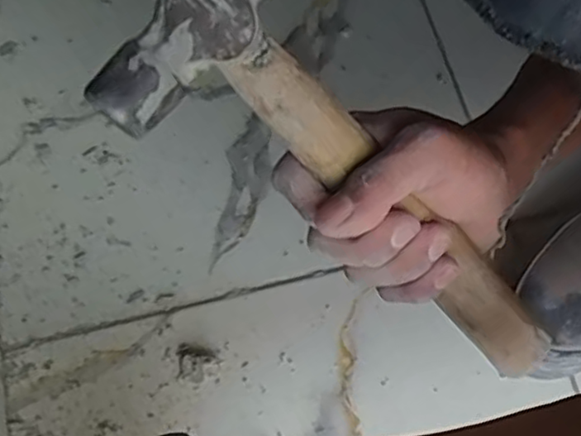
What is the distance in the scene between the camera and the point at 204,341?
1.625ft

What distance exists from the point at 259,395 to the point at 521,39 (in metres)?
0.369

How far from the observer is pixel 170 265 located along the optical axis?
52.3 cm

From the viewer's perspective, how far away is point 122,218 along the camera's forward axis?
54.0 cm

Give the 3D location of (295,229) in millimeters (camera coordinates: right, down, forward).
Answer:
(6, 9, 527)

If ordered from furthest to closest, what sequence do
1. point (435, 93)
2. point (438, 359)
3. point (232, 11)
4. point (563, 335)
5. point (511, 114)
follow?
1. point (435, 93)
2. point (438, 359)
3. point (563, 335)
4. point (511, 114)
5. point (232, 11)

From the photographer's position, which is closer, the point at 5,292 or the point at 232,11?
the point at 232,11

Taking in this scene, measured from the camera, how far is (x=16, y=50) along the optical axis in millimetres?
612

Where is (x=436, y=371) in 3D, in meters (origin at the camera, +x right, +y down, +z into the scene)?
(0.107, 0.110, 0.475)

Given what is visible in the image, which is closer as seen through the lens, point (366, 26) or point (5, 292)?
point (5, 292)

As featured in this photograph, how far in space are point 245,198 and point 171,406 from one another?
6.49 inches

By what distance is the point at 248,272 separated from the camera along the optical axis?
0.515 m

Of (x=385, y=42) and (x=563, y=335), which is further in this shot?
(x=385, y=42)

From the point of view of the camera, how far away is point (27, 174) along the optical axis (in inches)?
21.93

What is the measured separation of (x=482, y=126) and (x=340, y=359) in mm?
221

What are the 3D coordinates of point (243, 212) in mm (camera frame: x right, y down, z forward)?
(-35, -5, 534)

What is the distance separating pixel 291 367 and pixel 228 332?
5.3 cm

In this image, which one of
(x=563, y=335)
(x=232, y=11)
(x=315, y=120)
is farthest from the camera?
(x=563, y=335)

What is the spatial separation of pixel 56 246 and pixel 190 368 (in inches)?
5.76

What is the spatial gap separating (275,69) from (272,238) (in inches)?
10.45

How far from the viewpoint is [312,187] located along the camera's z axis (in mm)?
293

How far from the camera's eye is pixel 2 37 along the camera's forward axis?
61.7 centimetres

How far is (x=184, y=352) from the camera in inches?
19.35
